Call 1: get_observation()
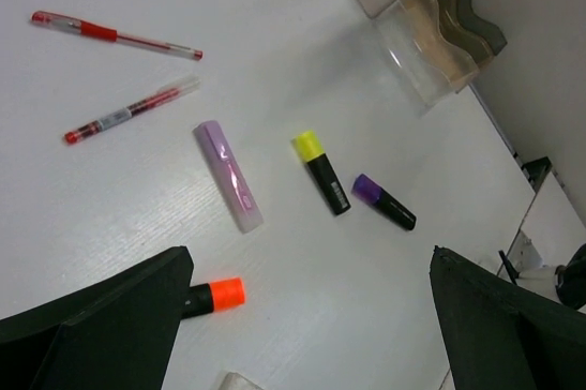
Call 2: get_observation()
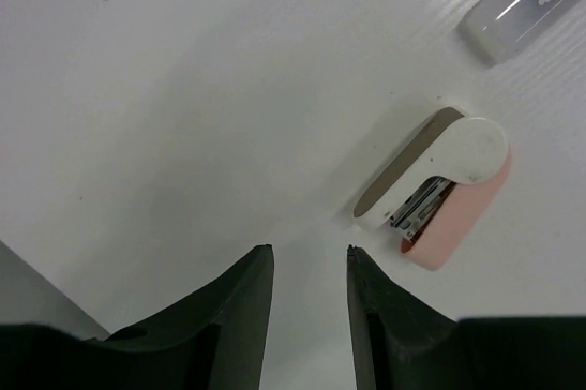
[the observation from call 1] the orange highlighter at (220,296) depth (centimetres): 38.2
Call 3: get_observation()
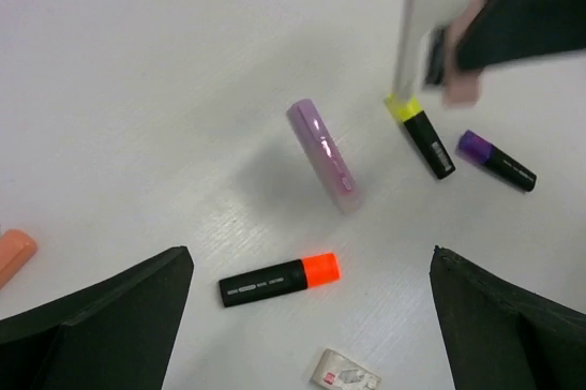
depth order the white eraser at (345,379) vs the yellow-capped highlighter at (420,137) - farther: yellow-capped highlighter
